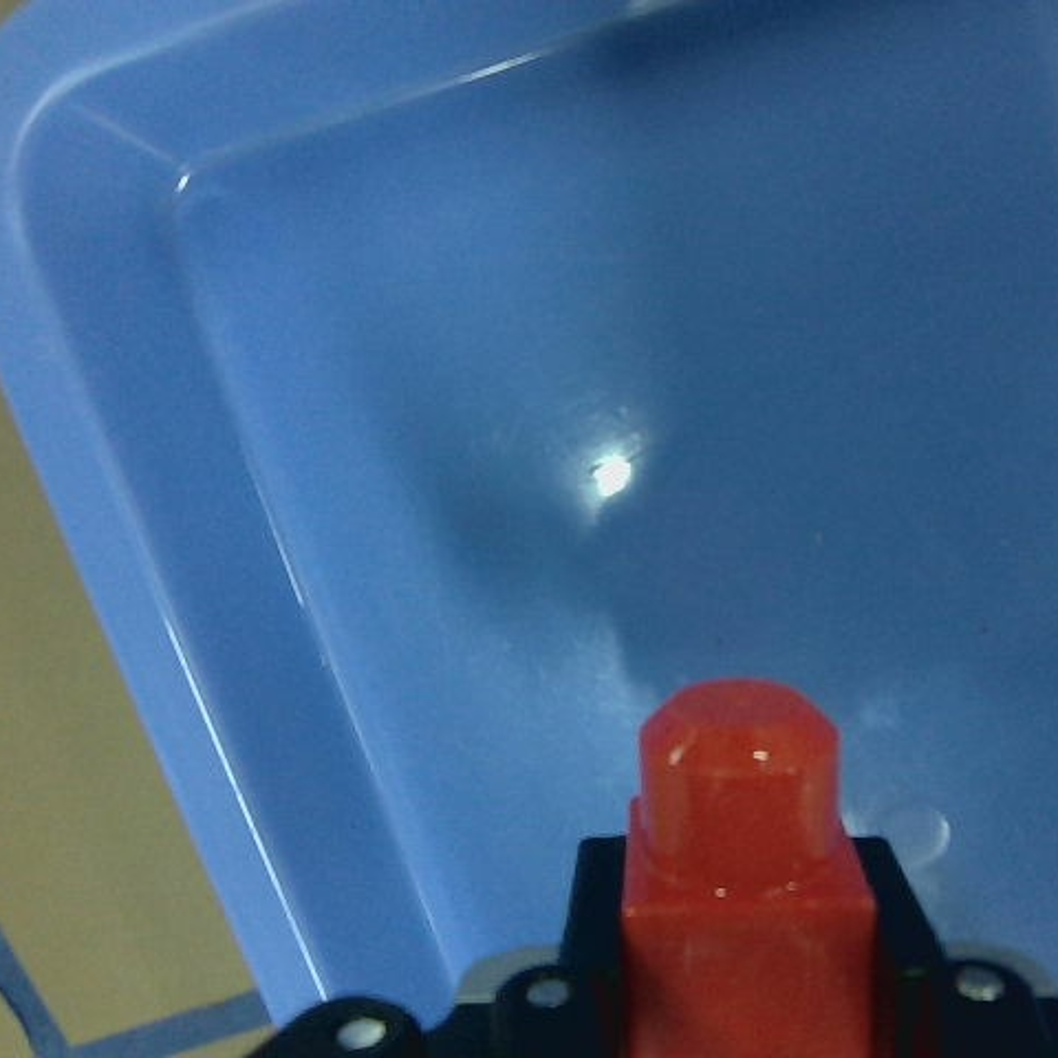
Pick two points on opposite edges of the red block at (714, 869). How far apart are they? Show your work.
Real size ~ 2.9 cm
Edges: (627, 869), (860, 869)
Size in the image = 860 - 627 = 233 px
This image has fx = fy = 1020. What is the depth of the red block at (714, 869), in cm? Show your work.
Depth = focal length * real size / size in the image = 1020 * 2.9 / 233 = 12.7 cm
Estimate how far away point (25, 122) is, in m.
0.165
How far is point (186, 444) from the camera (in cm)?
19.4
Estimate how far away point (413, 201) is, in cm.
19.4
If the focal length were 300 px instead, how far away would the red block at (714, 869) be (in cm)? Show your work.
Depth = focal length * real size / size in the image = 300 * 2.9 / 233 = 3.7 cm
